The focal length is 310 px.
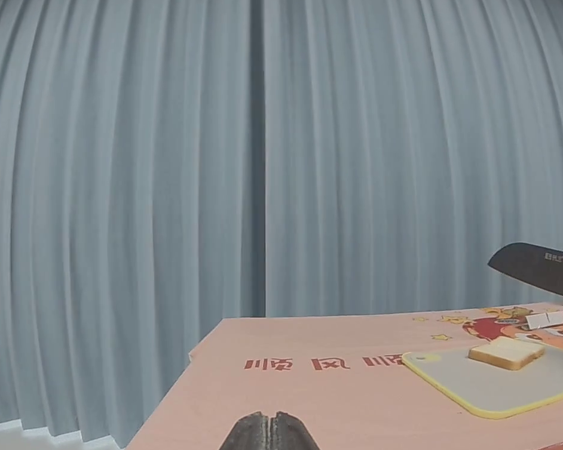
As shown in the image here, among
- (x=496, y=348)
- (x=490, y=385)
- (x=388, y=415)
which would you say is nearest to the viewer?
(x=388, y=415)

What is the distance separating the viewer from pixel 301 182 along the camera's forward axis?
126.5cm

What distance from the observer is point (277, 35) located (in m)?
1.289

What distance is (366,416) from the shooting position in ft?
0.847

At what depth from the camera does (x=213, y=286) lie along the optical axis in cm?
119.6

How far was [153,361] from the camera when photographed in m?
1.157

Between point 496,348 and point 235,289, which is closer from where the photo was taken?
point 496,348

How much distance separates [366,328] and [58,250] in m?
1.323

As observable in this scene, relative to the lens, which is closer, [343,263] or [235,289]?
[235,289]

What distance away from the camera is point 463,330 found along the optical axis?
21.41 inches

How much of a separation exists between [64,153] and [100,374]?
3.406ft

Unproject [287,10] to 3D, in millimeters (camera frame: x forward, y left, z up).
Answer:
(1339, -43, 1024)

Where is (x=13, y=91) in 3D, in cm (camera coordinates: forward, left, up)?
(122.7, 136.6, 74.3)

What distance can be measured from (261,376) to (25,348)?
147.6 centimetres

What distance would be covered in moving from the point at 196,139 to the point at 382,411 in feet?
3.853

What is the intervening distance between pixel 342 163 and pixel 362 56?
0.515 metres

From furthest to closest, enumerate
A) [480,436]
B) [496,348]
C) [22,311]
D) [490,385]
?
[22,311]
[496,348]
[490,385]
[480,436]

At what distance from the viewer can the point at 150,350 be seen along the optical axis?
116.4 centimetres

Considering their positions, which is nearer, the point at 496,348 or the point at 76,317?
the point at 496,348

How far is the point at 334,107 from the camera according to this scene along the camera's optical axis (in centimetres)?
133.2

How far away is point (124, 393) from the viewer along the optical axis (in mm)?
1154

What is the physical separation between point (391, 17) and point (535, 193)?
1.091 meters

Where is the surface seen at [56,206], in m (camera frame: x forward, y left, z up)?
(1.210, 1.014, 0.108)
